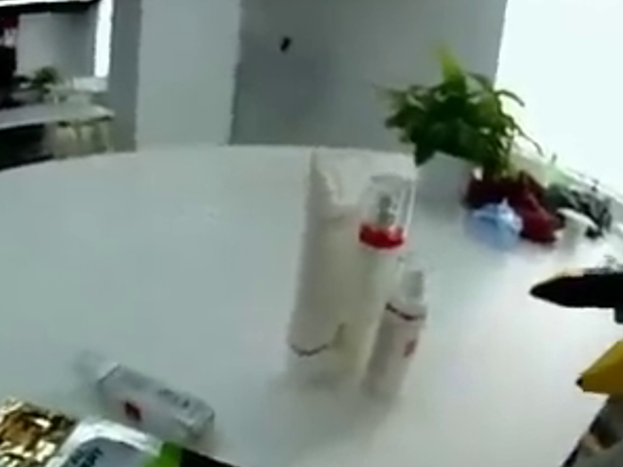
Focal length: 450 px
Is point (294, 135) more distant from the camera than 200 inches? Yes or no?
no
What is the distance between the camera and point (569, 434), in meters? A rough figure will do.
0.35 meters
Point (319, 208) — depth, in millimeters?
303 millimeters
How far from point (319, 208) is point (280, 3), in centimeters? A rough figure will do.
352 centimeters
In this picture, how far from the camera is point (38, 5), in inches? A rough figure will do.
174 inches
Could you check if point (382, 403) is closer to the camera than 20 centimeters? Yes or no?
no
